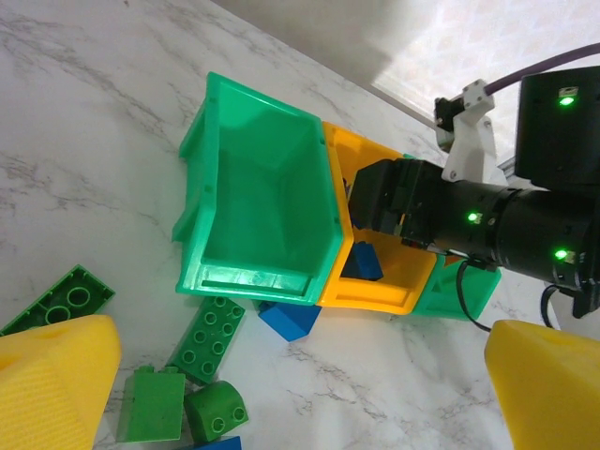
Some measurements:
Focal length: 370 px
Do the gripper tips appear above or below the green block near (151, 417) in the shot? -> above
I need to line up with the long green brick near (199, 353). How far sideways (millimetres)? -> left 75 mm
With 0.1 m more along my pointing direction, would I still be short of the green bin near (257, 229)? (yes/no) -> yes
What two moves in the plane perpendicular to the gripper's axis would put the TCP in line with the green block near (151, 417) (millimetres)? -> left 91 mm, then down 138 mm
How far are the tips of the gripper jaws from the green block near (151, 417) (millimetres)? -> 177 mm
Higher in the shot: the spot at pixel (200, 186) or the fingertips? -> the spot at pixel (200, 186)
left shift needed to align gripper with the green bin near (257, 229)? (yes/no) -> yes
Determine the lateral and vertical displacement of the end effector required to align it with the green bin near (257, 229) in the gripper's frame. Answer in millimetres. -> left 46 mm, then down 109 mm
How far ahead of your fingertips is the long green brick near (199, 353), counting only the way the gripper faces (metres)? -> 0.114 m
